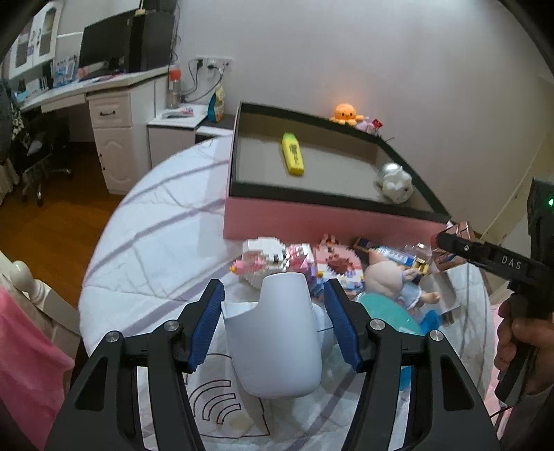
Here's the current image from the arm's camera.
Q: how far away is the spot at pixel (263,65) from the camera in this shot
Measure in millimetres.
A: around 1012mm
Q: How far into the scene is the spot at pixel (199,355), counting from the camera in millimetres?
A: around 69mm
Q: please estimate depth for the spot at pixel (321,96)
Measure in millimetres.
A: around 1139mm
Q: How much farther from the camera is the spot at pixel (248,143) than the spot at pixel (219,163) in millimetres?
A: around 49mm
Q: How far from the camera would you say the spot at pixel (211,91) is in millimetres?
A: around 1114mm
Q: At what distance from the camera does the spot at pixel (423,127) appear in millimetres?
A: around 1169mm
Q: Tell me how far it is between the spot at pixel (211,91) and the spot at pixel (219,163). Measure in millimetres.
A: around 1202mm
